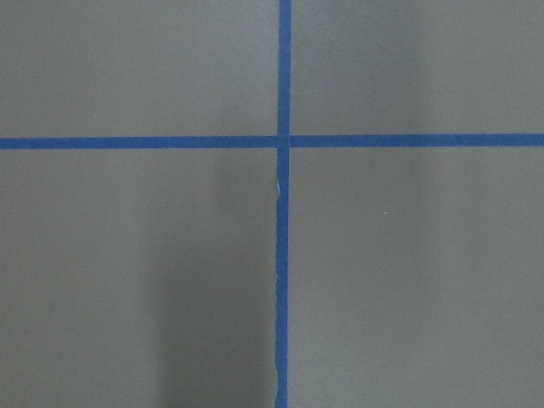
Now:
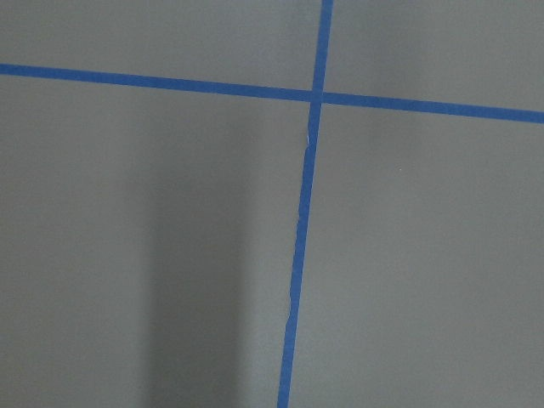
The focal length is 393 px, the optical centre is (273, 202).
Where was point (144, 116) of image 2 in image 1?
[101, 180]
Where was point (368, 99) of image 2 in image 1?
[340, 139]
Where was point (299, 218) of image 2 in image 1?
[278, 276]
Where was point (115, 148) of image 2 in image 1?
[71, 217]
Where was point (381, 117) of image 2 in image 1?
[356, 157]
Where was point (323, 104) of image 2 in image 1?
[291, 149]
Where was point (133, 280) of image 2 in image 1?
[100, 362]
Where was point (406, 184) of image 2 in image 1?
[393, 227]
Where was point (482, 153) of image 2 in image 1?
[474, 185]
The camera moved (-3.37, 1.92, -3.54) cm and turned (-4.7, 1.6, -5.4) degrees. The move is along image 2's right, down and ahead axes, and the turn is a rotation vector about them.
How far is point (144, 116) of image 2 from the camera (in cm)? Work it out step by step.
In image 1: (101, 180)
Lens distortion: small
Without the rotation = (101, 180) rotated by (4.7, -1.6, 5.4) degrees = (90, 130)
Parallax in x = 90 − 144 = -54 px
Pixels from centre = 90 − 273 = -183 px
Depth = (focal length × move right − pixels from centre × move ahead) / parallax = (393 × (-3.37) − (-183) × (-3.54)) / (-54) = (-1324.41 − 647.82) / (-54) = -1972.23 / (-54) = 36.5 cm
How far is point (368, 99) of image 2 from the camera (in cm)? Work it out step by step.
In image 1: (340, 139)
Lens distortion: small
Without the rotation = (340, 139) rotated by (4.7, -1.6, 5.4) degrees = (337, 112)
Parallax in x = 337 − 368 = -31 px
Pixels from centre = 337 − 273 = 64 px
Depth = (focal length × move right − pixels from centre × move ahead) / parallax = (393 × (-3.37) − 64 × (-3.54)) / (-31) = (-1324.41 − (-226.56)) / (-31) = -1097.85 / (-31) = 35.4 cm
